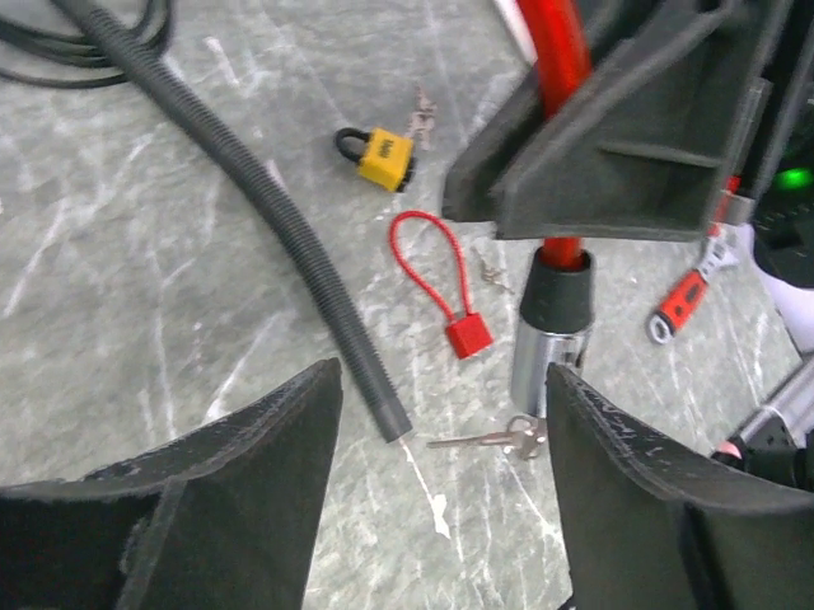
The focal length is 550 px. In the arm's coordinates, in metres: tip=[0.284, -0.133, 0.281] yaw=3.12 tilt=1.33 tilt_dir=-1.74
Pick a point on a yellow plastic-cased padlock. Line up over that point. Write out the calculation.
Yellow plastic-cased padlock: pixel (386, 165)
Going straight down, the gripper lands at: (252, 469)
Gap right in the image ≈ 0.063 m
Gap up in the image ≈ 0.246 m
Image right, in the arm's axes = (cos(yaw), sin(yaw)) = (cos(3.12), sin(3.12)) = (-1.000, 0.022)
Image up, in the arm's axes = (-sin(yaw), cos(yaw)) = (-0.022, -1.000)
Move = gap right * image right + gap up * image up = 0.063 * (-1.000, 0.022) + 0.246 * (-0.022, -1.000) = (-0.068, -0.245) m
Goal = tip + move = (0.284, -0.133) + (-0.068, -0.245) = (0.216, -0.378) m
Distance to move = sqrt((-0.068)^2 + (-0.245)^2) = 0.254 m
Lined up before the move (within 0.02 m)? 0.254 >= 0.02, so no
